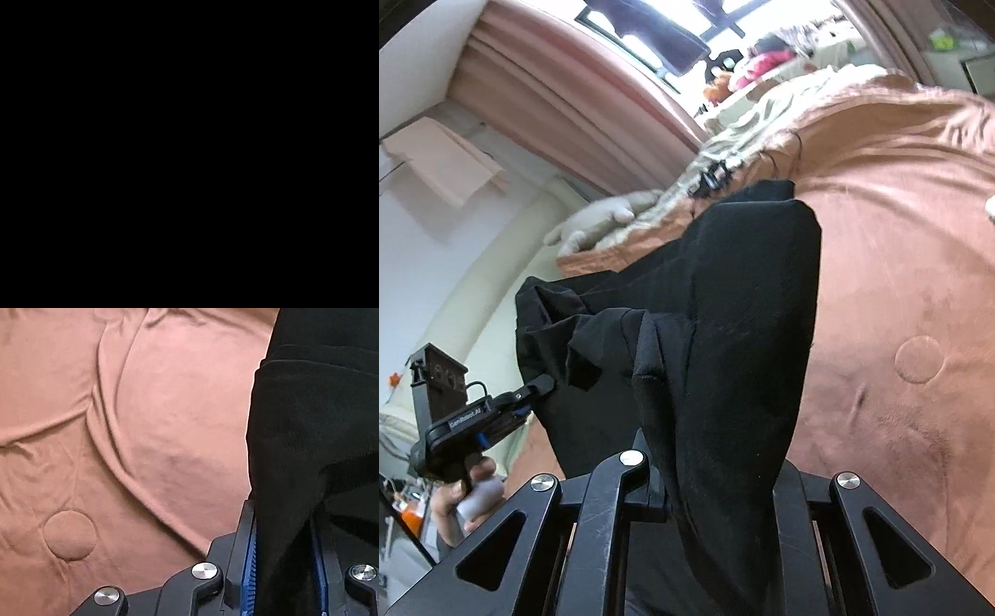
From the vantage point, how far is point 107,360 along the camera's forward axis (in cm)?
43.8

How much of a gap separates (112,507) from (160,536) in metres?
0.06

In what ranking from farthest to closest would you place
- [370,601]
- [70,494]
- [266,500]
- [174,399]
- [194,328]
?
[194,328] → [174,399] → [70,494] → [266,500] → [370,601]

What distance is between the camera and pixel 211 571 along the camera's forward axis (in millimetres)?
81

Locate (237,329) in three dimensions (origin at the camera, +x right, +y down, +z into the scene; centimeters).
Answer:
(8.3, -24.8, 56.8)

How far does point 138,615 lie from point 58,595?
24.6 cm

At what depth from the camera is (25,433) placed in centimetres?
34.3

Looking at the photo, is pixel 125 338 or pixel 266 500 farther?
pixel 125 338

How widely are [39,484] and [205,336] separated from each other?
365 millimetres

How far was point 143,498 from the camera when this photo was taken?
1.145ft

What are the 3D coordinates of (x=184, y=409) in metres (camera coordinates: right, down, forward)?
(-0.007, -0.068, 0.427)

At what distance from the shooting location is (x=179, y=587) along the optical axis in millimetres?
76

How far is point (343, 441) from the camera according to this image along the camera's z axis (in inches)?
3.55

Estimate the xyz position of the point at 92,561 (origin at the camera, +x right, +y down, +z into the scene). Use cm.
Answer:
(-10.0, 9.7, 29.9)

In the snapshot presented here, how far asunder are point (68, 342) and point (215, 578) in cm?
45.3

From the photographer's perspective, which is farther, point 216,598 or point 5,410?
point 5,410

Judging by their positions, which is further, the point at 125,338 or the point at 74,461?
the point at 125,338

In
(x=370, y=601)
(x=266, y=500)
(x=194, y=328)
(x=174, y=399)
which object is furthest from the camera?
(x=194, y=328)

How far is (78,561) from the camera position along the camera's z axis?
295 mm

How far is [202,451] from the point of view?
15.63 inches

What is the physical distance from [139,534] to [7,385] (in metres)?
0.25

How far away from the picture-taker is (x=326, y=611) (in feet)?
0.22

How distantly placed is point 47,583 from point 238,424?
313 mm
